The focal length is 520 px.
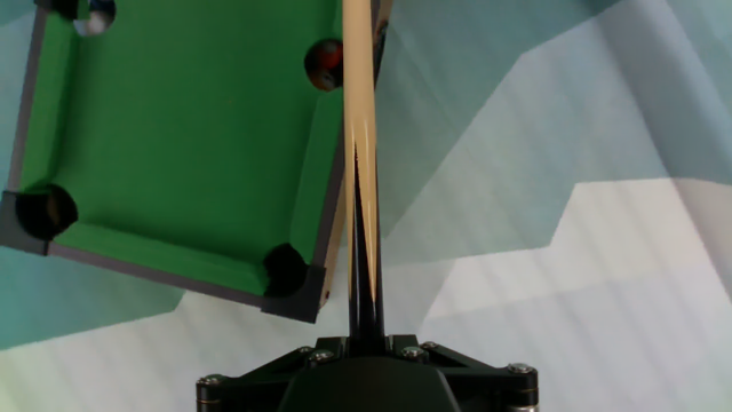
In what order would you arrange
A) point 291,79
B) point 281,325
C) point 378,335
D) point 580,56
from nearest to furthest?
point 378,335, point 291,79, point 580,56, point 281,325

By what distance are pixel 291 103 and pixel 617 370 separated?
327 millimetres

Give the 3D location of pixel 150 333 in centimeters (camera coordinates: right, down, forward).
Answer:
(-18.7, 10.2, 44.1)

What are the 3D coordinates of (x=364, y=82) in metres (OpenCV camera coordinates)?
(-0.002, -0.045, 0.179)

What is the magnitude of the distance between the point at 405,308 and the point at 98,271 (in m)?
0.261

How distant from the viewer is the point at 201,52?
14.32 inches

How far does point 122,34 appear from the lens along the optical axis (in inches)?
14.42

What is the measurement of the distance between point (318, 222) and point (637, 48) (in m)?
0.273

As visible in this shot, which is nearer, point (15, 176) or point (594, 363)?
point (15, 176)

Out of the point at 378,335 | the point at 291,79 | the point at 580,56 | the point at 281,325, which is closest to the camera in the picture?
the point at 378,335

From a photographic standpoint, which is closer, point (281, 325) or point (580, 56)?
point (580, 56)

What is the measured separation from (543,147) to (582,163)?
0.106ft

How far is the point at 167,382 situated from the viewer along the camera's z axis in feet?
1.455

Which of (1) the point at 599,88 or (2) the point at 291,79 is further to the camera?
(1) the point at 599,88

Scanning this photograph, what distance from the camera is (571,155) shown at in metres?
0.403

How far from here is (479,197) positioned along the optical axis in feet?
1.350

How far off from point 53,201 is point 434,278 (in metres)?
0.299

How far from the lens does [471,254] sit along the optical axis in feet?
1.363

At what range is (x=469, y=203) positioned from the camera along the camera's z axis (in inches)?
16.24

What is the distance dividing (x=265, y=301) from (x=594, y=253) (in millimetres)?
255

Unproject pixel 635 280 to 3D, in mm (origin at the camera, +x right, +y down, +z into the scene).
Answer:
(208, 53, 407)

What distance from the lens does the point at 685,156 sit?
0.390m

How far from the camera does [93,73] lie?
370mm
